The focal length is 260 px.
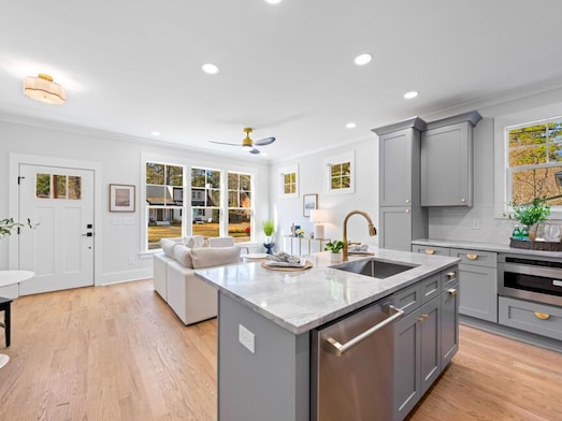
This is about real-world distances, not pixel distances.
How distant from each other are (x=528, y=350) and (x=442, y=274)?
1.59m

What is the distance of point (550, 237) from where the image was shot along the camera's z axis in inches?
114

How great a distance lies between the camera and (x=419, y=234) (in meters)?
3.67

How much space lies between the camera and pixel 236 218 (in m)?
6.59

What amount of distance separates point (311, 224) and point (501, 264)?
358 cm

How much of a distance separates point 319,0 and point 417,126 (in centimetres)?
241

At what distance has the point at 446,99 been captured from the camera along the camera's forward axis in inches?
132

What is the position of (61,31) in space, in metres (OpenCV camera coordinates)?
(-1.76, -1.43, 2.05)

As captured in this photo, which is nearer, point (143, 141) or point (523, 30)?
point (523, 30)

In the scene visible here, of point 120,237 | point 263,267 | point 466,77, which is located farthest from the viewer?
point 120,237

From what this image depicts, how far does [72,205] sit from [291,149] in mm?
4272

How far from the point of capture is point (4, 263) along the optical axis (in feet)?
12.3

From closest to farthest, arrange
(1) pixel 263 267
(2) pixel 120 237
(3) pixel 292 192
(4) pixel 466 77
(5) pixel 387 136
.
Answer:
(1) pixel 263 267 → (4) pixel 466 77 → (5) pixel 387 136 → (2) pixel 120 237 → (3) pixel 292 192

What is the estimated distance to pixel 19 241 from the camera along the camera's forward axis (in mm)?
3846

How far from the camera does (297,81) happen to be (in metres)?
2.90

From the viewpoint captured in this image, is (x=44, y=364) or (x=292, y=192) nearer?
(x=44, y=364)

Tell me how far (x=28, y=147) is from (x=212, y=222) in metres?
3.43

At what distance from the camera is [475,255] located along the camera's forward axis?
115 inches

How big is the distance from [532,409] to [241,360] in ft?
6.74

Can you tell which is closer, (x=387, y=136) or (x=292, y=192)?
(x=387, y=136)

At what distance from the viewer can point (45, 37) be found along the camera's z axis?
2.11 metres

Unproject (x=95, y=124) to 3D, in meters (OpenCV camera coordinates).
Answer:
(-3.08, -1.42, 4.21)

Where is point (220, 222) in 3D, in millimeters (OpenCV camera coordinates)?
(-1488, 314, 6274)
